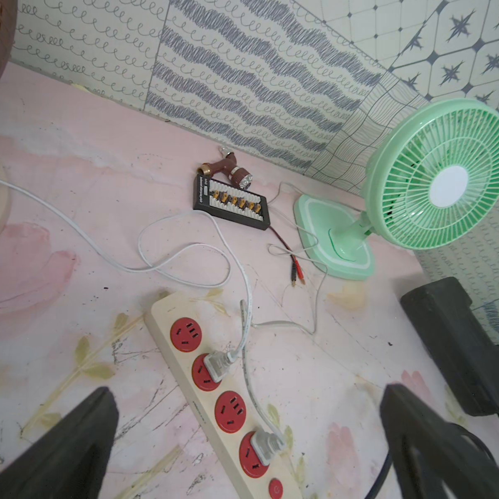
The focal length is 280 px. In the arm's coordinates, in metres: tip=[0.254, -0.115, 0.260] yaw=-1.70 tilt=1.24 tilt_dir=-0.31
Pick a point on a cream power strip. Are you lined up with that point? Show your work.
Cream power strip: pixel (220, 402)
Spot straight below the gripper: (128, 470)
Offset right in the picture: about 0.075 m
Offset up in the picture: about 0.055 m
Picture right, in the arm's axes = (cos(yaw), sin(yaw)) = (cos(-1.70), sin(-1.70)) = (-0.129, -0.992)
Picture up, in the arm's axes = (-sin(yaw), cos(yaw)) = (0.992, -0.129)
Move = offset right * picture right + offset up * picture up = 0.075 * (-0.129, -0.992) + 0.055 * (0.992, -0.129) = (0.045, -0.081) m
Target = tip + move = (0.254, -0.115) + (0.045, -0.081) = (0.299, -0.196) m
Length of the move = sqrt(0.045^2 + (-0.081)^2) = 0.093 m
Lined up (within 0.02 m)? 0.093 >= 0.02, so no
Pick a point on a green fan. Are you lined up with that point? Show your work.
Green fan: pixel (439, 165)
Spot straight below the gripper: (128, 470)
Offset right in the picture: about 0.295 m
Offset up in the picture: about 0.317 m
Picture right, in the arm's axes = (cos(yaw), sin(yaw)) = (cos(-1.70), sin(-1.70)) = (-0.129, -0.992)
Picture up, in the arm's axes = (-sin(yaw), cos(yaw)) = (0.992, -0.129)
Move = offset right * picture right + offset up * picture up = 0.295 * (-0.129, -0.992) + 0.317 * (0.992, -0.129) = (0.276, -0.334) m
Target = tip + move = (0.254, -0.115) + (0.276, -0.334) = (0.530, -0.449) m
Length of the move = sqrt(0.276^2 + (-0.334)^2) = 0.433 m
Lined up (within 0.02 m)? 0.433 >= 0.02, so no
